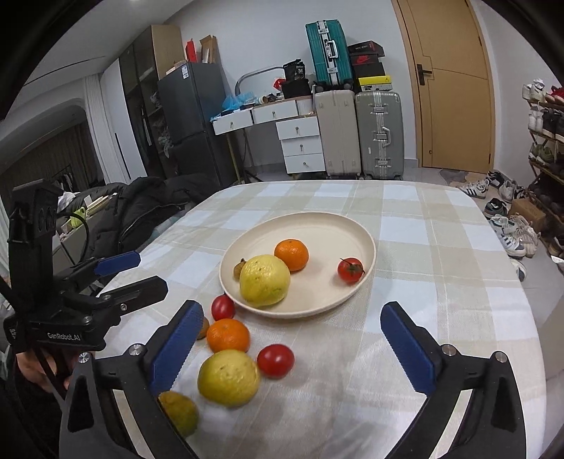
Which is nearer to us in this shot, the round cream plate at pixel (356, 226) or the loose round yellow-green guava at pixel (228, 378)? the loose round yellow-green guava
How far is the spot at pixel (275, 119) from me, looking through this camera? Estimated at 1858 millimetres.
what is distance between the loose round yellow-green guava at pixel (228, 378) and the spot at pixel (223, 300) Approximately 110 millimetres.
